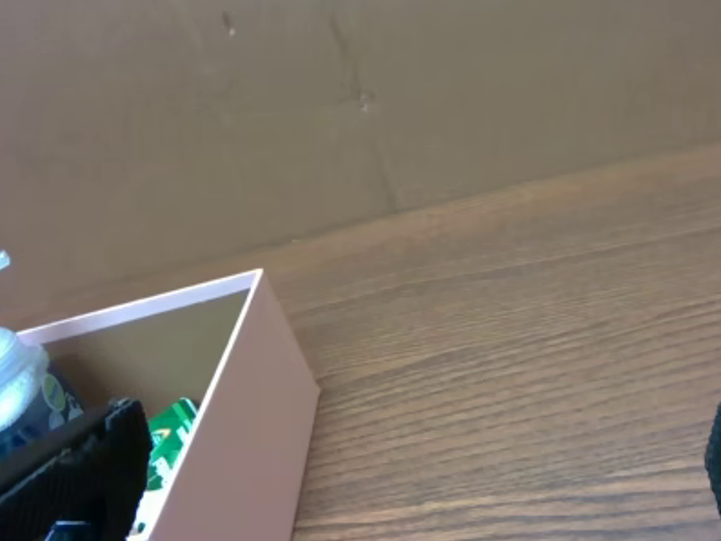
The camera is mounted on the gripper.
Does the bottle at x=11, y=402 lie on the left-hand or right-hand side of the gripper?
left
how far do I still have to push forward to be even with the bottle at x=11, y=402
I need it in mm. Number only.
173
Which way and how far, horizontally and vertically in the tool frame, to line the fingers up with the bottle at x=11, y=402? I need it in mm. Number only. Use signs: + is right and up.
-222, -150
